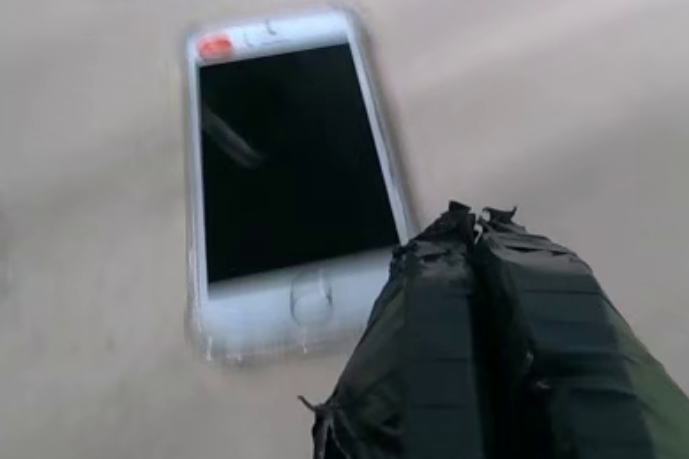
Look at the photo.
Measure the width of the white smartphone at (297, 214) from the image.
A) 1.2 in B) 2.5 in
B
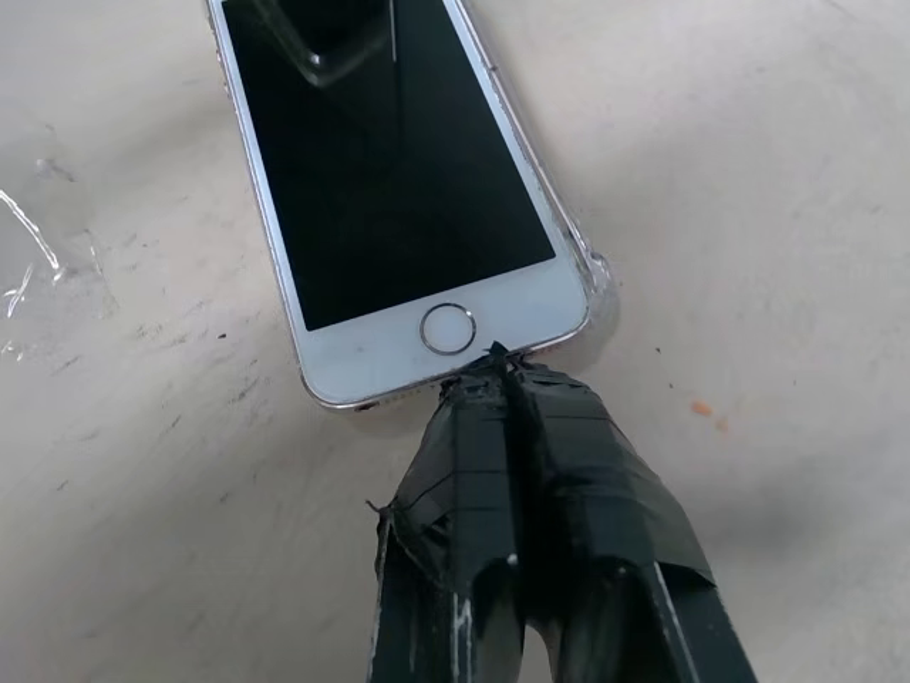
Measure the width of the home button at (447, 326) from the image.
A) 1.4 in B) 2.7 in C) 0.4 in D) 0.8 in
C
